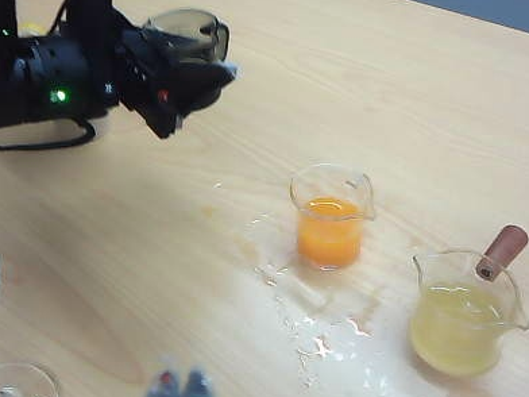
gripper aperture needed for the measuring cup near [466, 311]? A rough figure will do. Something like 8 centimetres.
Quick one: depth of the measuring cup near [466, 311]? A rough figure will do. The measuring cup near [466, 311] sits about 42 centimetres away.
